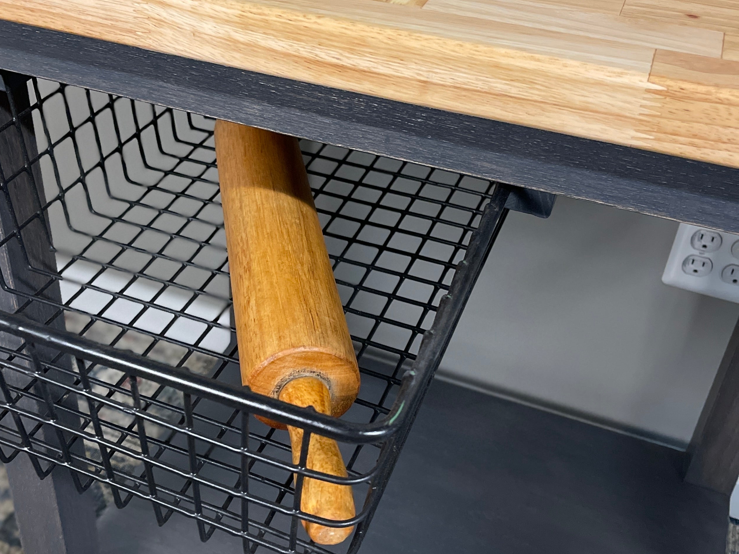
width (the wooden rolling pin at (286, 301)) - 2.6 inches.
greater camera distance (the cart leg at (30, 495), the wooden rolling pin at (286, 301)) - The cart leg.
